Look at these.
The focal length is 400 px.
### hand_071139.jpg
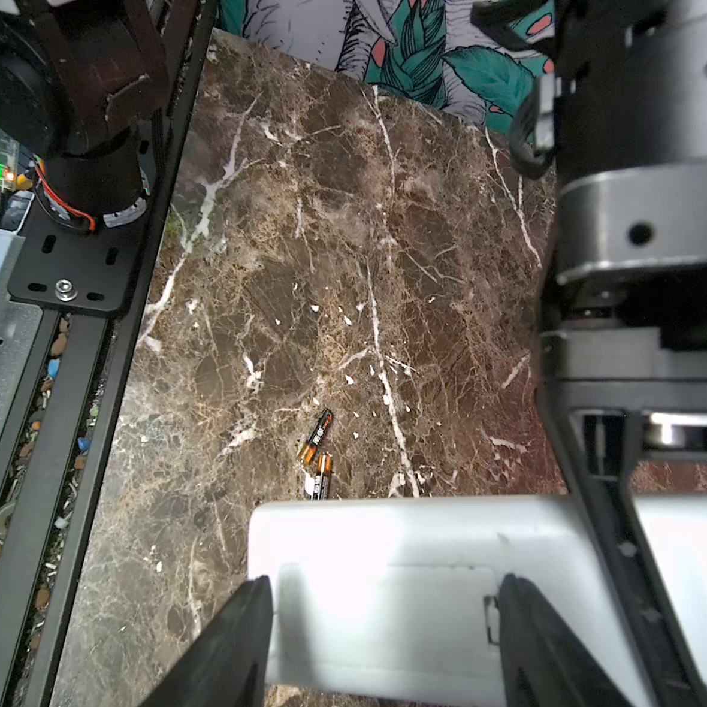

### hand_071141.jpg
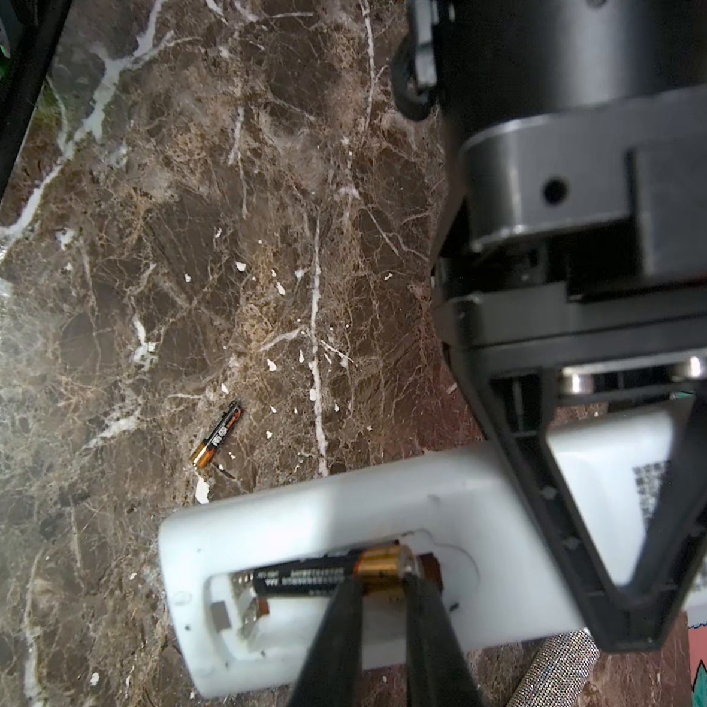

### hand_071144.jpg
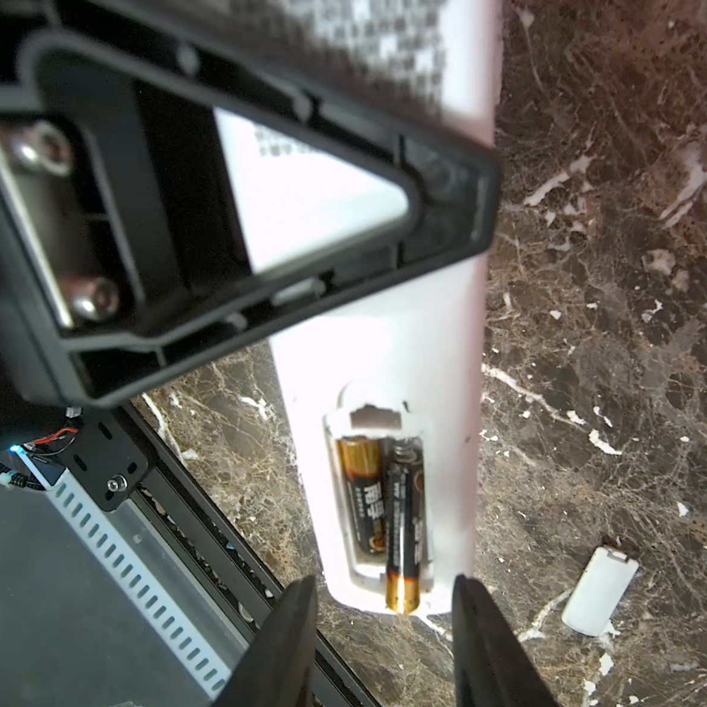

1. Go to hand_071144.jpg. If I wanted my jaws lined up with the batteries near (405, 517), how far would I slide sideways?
0.8 cm right.
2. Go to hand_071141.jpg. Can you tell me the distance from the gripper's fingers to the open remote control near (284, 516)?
3.0 cm.
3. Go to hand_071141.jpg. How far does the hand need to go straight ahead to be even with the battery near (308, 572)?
0.9 cm.
